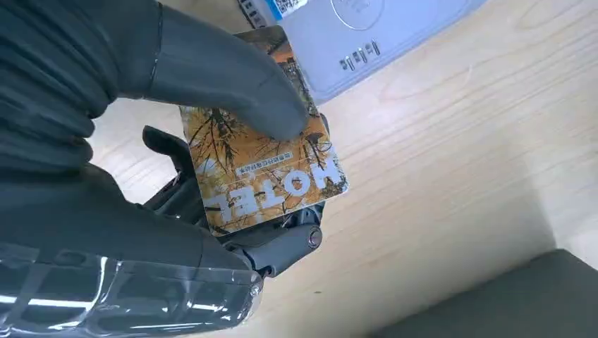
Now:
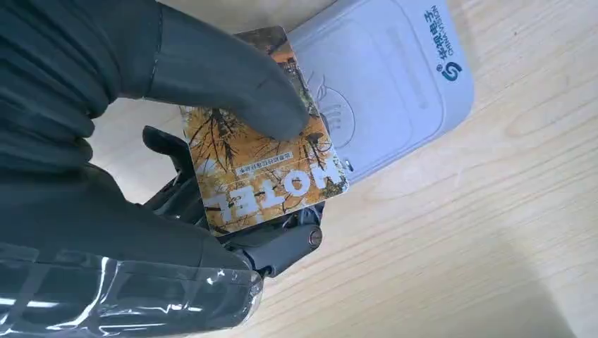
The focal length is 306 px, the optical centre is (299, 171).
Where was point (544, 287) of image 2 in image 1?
[536, 184]
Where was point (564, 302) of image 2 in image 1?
[550, 197]
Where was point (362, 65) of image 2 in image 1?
out of view
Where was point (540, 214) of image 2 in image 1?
[540, 110]
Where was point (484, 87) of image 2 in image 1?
out of view
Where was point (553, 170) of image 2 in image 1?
[557, 63]
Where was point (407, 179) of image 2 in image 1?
[424, 74]
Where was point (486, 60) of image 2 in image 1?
out of view
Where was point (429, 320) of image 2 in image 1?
[434, 220]
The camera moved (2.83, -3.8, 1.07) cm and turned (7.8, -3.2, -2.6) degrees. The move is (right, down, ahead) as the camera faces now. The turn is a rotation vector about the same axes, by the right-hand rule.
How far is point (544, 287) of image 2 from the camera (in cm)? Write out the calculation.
Match in image 1: (536, 184)
Lens distortion: small
With the camera's turn undone = (536, 184) rotated by (-7.8, 3.2, 2.6) degrees = (567, 240)
Parallax in y = 240 − 287 = -47 px
Pixels from centre = 240 − 171 = 69 px
Depth = (focal length × move down − pixels from centre × move ahead) ÷ parallax = (306 × (-3.8) − 69 × 1.07) ÷ (-47) = (-1162.8 − 73.83) ÷ (-47) = -1236.63 ÷ (-47) = 26.3 cm
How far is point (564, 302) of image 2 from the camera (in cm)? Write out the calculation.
Match in image 1: (550, 197)
Lens distortion: small
With the camera's turn undone = (550, 197) rotated by (-7.8, 3.2, 2.6) degrees = (584, 255)
Parallax in y = 255 − 302 = -47 px
Pixels from centre = 255 − 171 = 84 px
Depth = (focal length × move down − pixels from centre × move ahead) ÷ parallax = (306 × (-3.8) − 84 × 1.07) ÷ (-47) = (-1162.8 − 89.88) ÷ (-47) = -1252.68 ÷ (-47) = 26.7 cm
